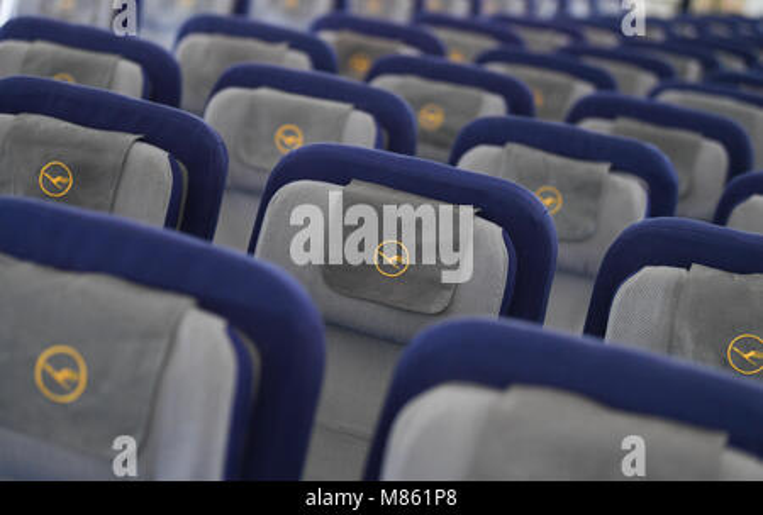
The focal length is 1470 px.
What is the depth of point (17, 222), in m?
1.60
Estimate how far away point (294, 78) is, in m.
2.54
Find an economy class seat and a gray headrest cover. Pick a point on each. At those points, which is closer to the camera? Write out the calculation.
Economy class seat: at (392, 283), depth ≈ 191.9 cm
Gray headrest cover: at (584, 441), depth ≈ 145.0 cm
Comparison: 145.0 < 191.9
Answer: gray headrest cover
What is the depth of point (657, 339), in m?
1.85
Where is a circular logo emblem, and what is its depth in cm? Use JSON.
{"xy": [61, 375], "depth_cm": 154.3}
